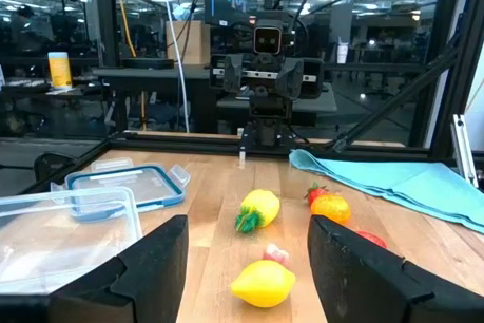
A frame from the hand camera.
Q: In a re-render with exponential distance fog, which would show stronger contrast, the orange toy fruit at pixel (329, 206) or the lemon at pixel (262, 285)?
A: the lemon
Q: A time-of-flight sensor at the camera times light round trips. Which gives the longer round trip: the lemon or the orange toy fruit at pixel (329, 206)?
A: the orange toy fruit
Q: In the camera image, which side of the orange toy fruit at pixel (329, 206), left or right, is the one nearer the gripper?
A: left
Q: If this image is rotated 90 degrees counterclockwise, would the orange toy fruit at pixel (329, 206) end up above or below the gripper?
A: above
